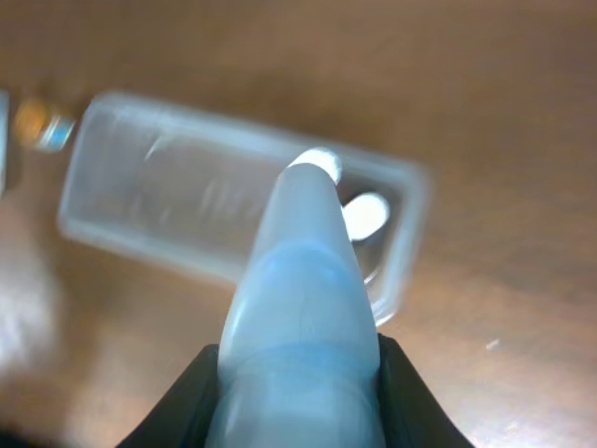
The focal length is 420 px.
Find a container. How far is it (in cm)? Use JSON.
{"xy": [176, 169], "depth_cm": 48.3}
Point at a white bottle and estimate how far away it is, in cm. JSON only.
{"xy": [299, 345], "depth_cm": 7.1}
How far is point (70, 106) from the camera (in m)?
0.518
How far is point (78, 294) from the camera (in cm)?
50.2
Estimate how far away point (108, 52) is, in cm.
51.1
